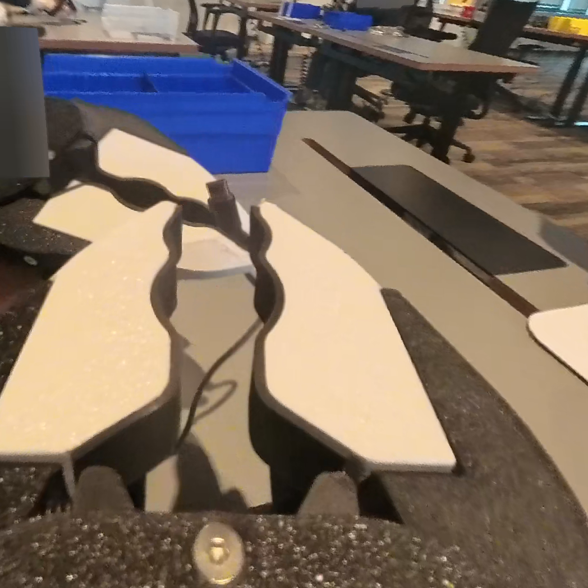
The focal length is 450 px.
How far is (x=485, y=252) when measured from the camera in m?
0.485

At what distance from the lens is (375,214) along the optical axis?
1.695ft

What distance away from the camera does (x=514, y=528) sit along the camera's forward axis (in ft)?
0.211

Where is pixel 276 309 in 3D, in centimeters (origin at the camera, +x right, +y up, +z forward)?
(-0.5, -0.2, 8.9)

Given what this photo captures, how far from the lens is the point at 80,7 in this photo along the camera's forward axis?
2.118 meters

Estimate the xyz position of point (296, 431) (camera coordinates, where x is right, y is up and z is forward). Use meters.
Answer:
(-0.001, -0.019, 0.072)

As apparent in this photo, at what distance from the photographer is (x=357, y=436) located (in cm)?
7.0

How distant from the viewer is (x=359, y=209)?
51.8cm

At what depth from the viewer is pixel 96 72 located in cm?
55.7

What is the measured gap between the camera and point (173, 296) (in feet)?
0.344

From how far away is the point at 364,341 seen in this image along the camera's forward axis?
85 mm

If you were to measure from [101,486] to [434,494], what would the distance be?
42 mm

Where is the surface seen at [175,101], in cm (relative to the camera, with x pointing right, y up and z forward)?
(-13.1, 21.2, 45.1)

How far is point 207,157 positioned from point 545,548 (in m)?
0.512
